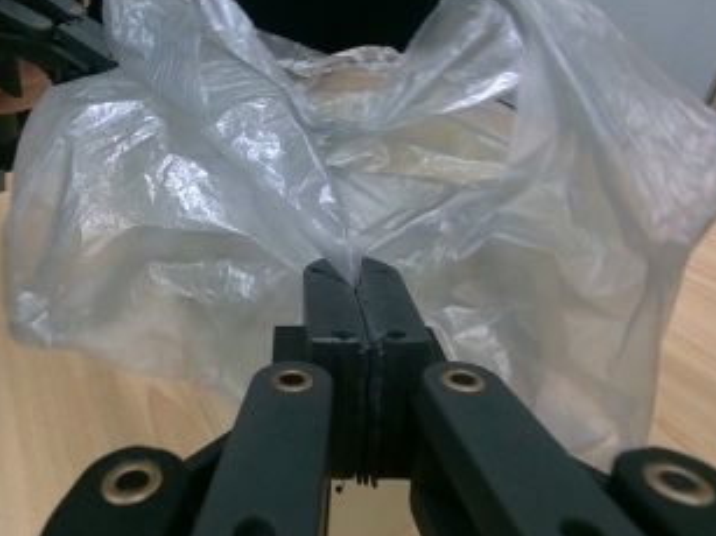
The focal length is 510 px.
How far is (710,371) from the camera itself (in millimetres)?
320

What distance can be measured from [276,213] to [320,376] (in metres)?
0.06

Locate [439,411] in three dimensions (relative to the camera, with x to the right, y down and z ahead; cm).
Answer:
(1.0, 1.8, 6.5)

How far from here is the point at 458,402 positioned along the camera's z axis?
6.6 cm

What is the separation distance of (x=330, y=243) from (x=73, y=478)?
9.20 inches

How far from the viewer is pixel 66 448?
26.3 cm

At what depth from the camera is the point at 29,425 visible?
0.893ft

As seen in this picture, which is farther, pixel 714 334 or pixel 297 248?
pixel 714 334

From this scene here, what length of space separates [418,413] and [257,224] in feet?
0.21

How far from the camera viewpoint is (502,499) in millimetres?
51

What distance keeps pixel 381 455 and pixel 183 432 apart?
8.97 inches

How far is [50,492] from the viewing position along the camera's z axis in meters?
0.24

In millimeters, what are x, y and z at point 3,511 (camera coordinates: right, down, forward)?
(-178, 123, 236)

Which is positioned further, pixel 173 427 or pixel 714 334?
pixel 714 334

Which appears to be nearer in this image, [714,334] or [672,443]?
[672,443]

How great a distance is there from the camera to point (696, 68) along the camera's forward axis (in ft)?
4.42

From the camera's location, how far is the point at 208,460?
6.2 centimetres

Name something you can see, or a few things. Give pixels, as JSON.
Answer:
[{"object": "bag", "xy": [194, 185]}]
